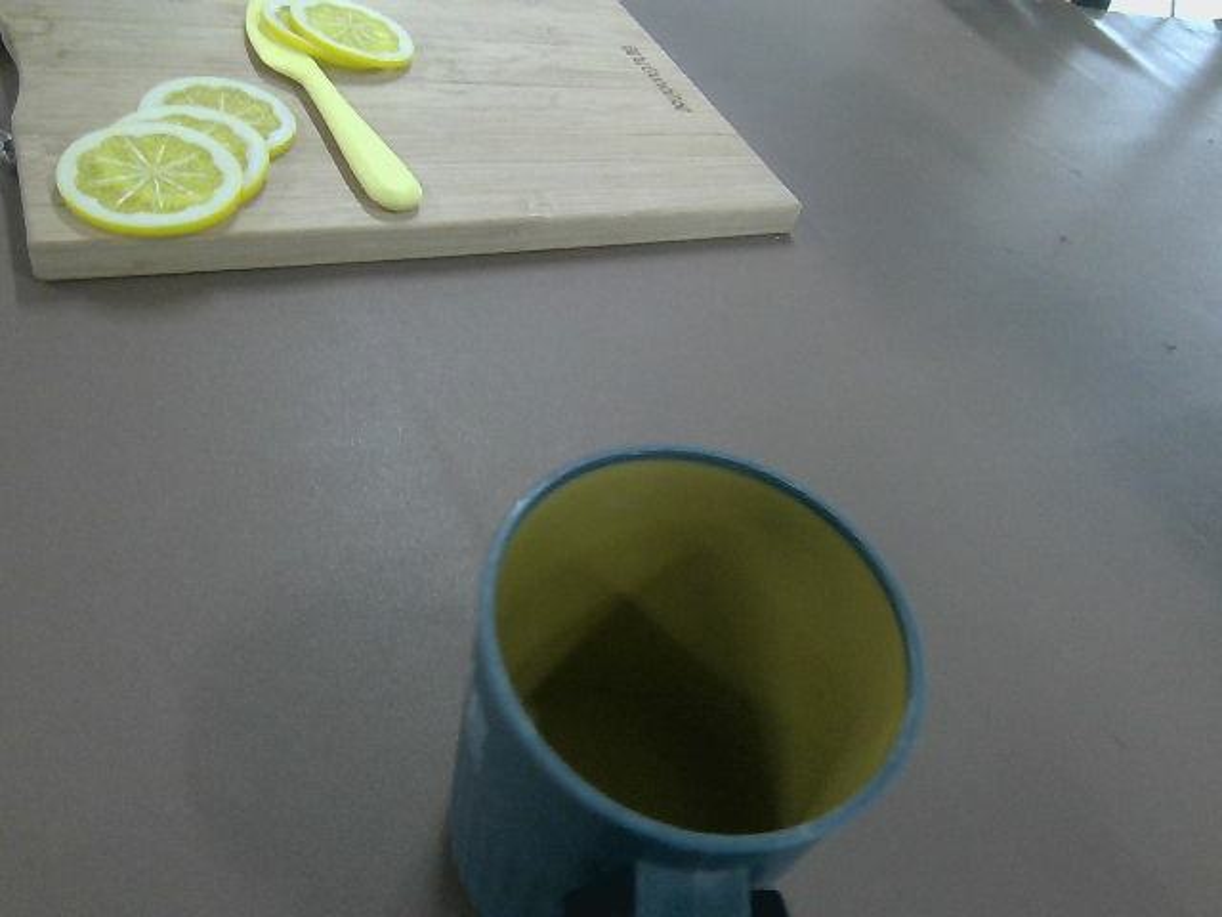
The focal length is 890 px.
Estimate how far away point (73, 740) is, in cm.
20.8
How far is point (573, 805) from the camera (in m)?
0.137
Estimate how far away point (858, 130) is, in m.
0.560
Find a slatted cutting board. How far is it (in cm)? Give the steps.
Position in the image: (545, 123)
Edges: (16, 140), (712, 106)
Size in pixels = √((712 − 16)² + (140 − 106)²) = 697 px
True size ≈ 32.5 cm
Depth = focal length × true size ÷ size in pixels = 890 × 32.5 ÷ 697 = 41.5 cm
